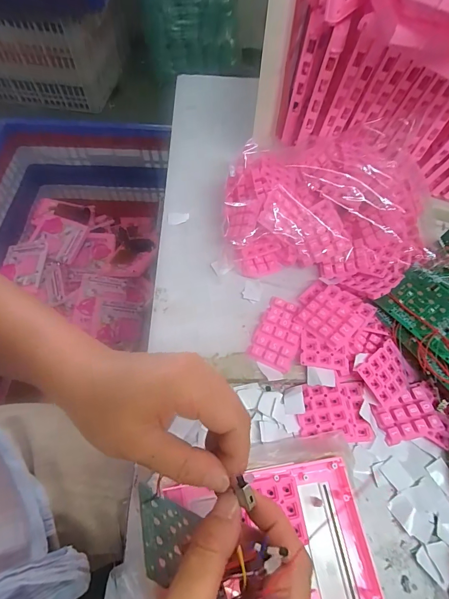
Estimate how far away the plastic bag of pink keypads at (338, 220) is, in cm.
42.4
